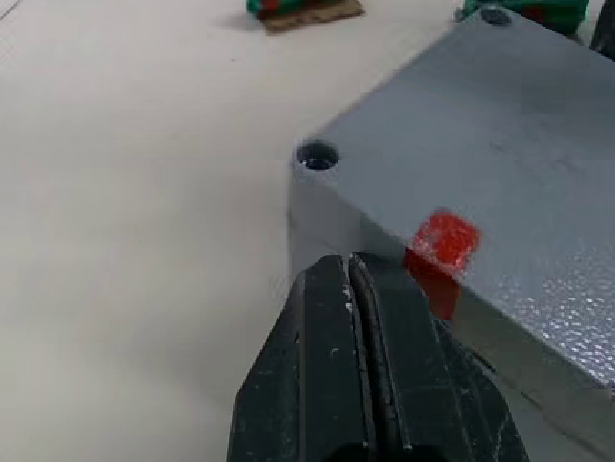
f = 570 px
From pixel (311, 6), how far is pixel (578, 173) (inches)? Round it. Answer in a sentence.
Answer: The segment joining pixel (311, 6) and pixel (578, 173) has a length of 7 in.
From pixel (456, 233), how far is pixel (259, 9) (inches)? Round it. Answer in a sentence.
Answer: The segment joining pixel (456, 233) and pixel (259, 9) has a length of 7 in.
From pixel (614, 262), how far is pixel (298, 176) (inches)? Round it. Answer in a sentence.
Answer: The segment joining pixel (614, 262) and pixel (298, 176) has a length of 2 in.
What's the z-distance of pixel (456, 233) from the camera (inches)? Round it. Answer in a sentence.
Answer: Measured from the camera, pixel (456, 233) is 4 in away.
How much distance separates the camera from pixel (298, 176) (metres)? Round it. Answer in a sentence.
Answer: The z-distance from the camera to pixel (298, 176) is 0.10 m.
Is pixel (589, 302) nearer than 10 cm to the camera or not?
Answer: Yes
